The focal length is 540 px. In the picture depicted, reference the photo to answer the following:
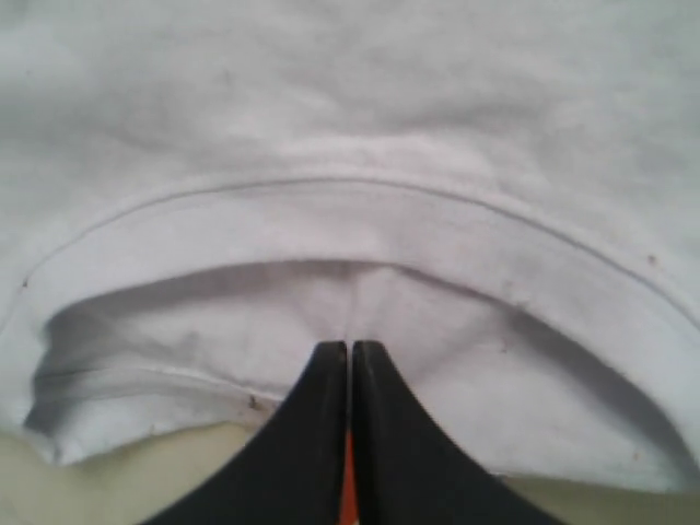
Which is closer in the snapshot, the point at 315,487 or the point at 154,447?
the point at 315,487

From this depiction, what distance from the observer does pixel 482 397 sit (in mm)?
137

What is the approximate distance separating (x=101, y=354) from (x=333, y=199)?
80 mm

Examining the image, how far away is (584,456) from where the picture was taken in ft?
0.444

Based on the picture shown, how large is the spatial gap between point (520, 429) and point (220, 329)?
0.080 metres

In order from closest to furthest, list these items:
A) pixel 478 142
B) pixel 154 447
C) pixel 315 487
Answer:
pixel 315 487 < pixel 478 142 < pixel 154 447

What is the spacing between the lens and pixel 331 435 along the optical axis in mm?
80

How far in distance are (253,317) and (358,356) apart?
0.041 metres

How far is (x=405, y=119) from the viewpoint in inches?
4.55

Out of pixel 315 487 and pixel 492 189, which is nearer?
pixel 315 487

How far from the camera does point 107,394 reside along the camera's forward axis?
0.152 m

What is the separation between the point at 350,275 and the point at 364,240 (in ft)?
0.042

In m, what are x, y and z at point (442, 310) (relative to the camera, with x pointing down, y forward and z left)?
(0.017, 0.129, -0.023)

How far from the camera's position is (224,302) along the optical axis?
0.138 m

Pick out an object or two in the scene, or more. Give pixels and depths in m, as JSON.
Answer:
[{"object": "collar", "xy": [361, 209], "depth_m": 0.119}]

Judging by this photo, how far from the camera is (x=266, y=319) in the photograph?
13.8 centimetres

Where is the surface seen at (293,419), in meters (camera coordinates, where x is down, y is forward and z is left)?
(0.028, 0.083, 0.008)

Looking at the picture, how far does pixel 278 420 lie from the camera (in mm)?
83
